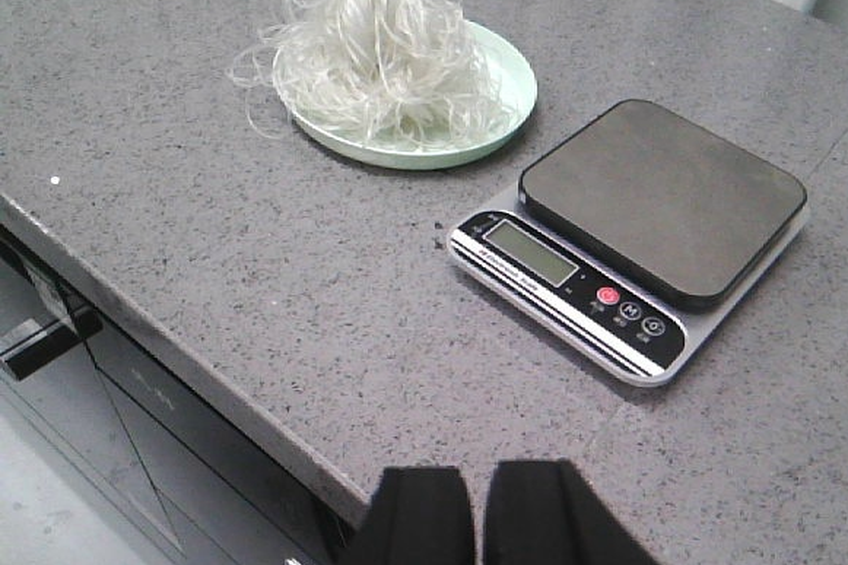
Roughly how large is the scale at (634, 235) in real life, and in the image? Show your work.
Actual size ≈ 14.1 cm
Opposite edges: (549, 153), (730, 310)
Apparent size = √((730 − 549)² + (310 − 153)²) = 240 px
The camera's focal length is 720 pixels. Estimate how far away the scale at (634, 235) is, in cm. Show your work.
Distance = focal length × actual size ÷ apparent size = 720 × 14.1 ÷ 240 = 42.3 cm
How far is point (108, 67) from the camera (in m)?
0.51
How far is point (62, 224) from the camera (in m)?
0.41
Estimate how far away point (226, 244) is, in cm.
41.2
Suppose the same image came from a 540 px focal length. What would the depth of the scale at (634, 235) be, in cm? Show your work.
Distance = focal length × actual size ÷ apparent size = 540 × 14.1 ÷ 240 = 31.7 cm
